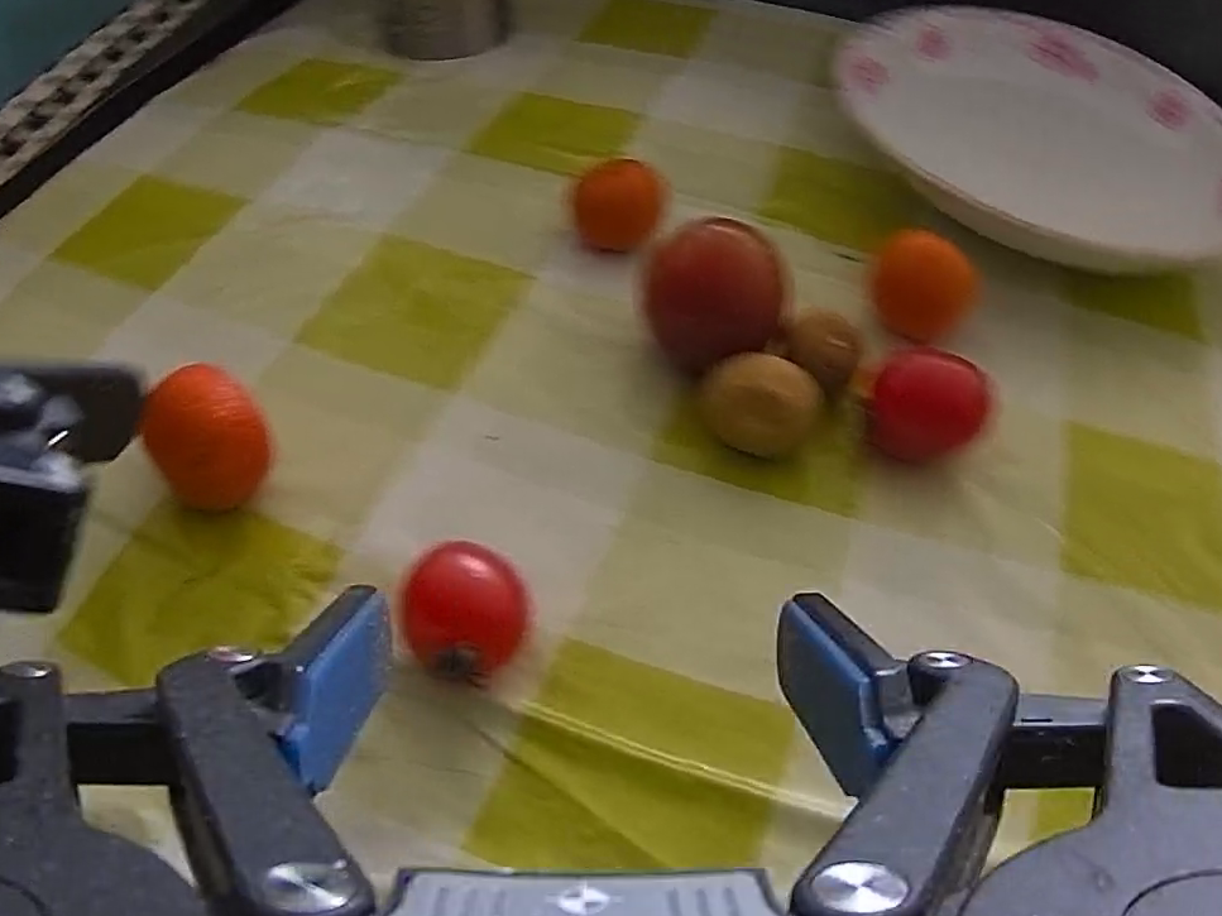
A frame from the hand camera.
* **orange in view:** yes
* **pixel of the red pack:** no red pack in view
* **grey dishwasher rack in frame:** no
* **small red tomato pixel:** column 463, row 603
* **pixel of the empty white plate:** column 1054, row 138
